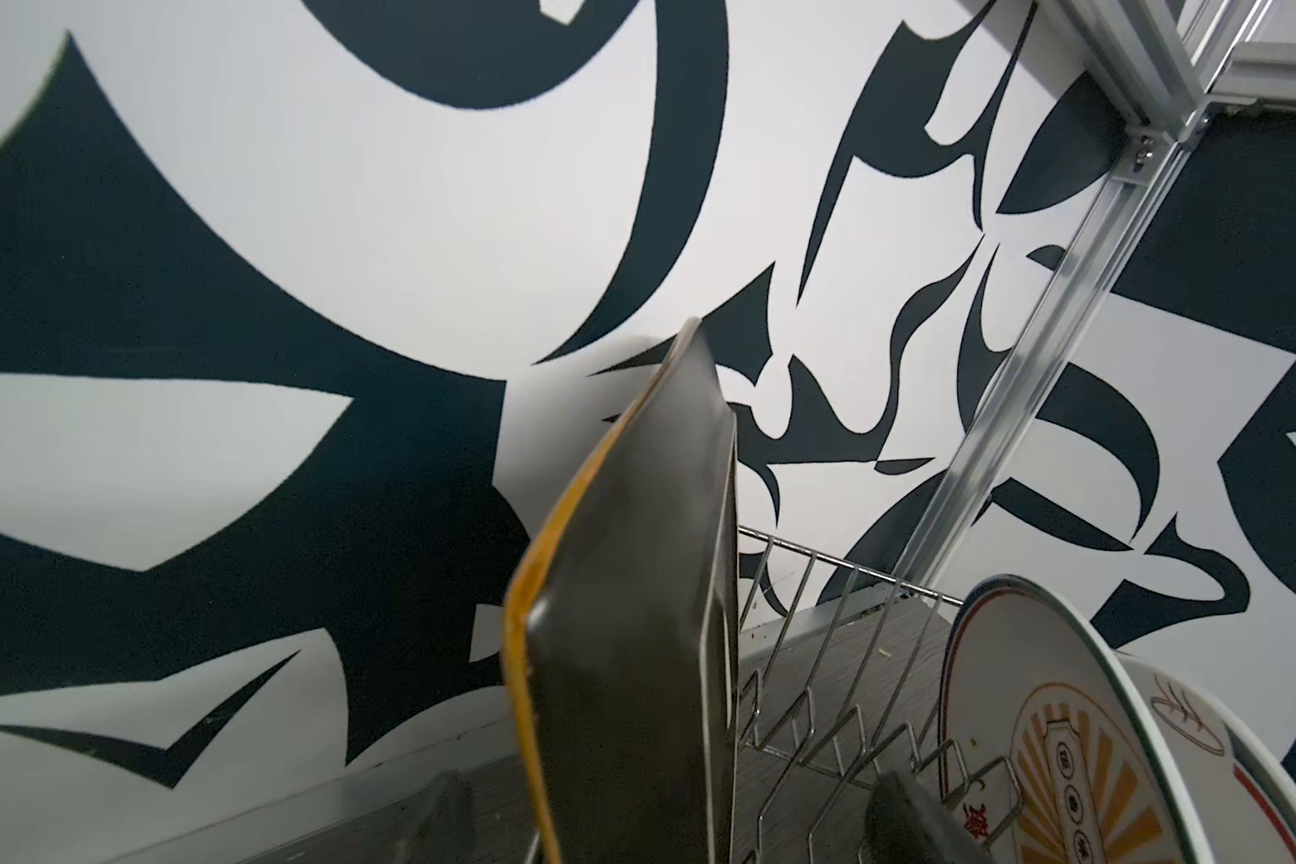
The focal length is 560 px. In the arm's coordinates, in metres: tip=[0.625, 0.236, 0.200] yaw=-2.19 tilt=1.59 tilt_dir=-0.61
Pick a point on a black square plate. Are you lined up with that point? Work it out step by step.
Black square plate: at (630, 664)
Where the gripper would land if it went straight down: (650, 851)
Offset right in the picture ≈ -0.012 m
Offset up in the picture ≈ 0.008 m
Picture right, in the arm's axes = (cos(yaw), sin(yaw)) = (cos(-2.19), sin(-2.19)) = (-0.580, -0.814)
Picture up, in the arm's axes = (-sin(yaw), cos(yaw)) = (0.814, -0.580)
Move = offset right * picture right + offset up * picture up = -0.012 * (-0.580, -0.814) + 0.008 * (0.814, -0.580) = (0.013, 0.005) m
Target = tip + move = (0.625, 0.236) + (0.013, 0.005) = (0.638, 0.241) m
Length of the move = sqrt(0.013^2 + 0.005^2) = 0.014 m
Lined up (within 0.02 m)? 0.014 < 0.02, so yes
